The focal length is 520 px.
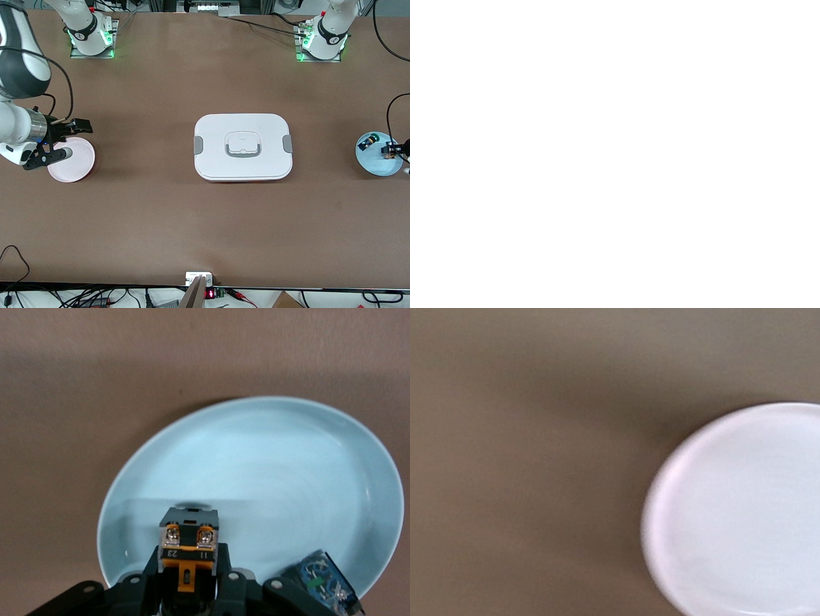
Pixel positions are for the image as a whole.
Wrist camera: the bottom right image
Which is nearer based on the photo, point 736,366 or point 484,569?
point 736,366

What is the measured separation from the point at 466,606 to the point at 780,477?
10.94 inches

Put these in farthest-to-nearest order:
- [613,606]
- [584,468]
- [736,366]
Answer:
[613,606]
[584,468]
[736,366]

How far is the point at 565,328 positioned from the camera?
0.377 metres

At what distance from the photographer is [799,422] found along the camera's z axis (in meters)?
0.374

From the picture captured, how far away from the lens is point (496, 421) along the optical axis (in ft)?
1.301

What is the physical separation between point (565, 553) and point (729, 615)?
0.455 ft

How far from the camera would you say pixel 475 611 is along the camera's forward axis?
1.439ft

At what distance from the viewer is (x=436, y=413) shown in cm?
39.9

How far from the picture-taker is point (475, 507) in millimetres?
415

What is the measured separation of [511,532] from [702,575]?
156 mm

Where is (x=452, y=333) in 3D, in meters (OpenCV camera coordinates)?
(-0.120, -0.095, 0.383)

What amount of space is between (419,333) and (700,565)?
0.277m

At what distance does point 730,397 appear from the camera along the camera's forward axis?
38.0 cm

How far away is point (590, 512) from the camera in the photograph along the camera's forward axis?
408 millimetres

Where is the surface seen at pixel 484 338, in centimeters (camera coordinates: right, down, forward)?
(-9.6, -9.0, 38.3)

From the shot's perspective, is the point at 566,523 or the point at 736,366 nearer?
the point at 736,366
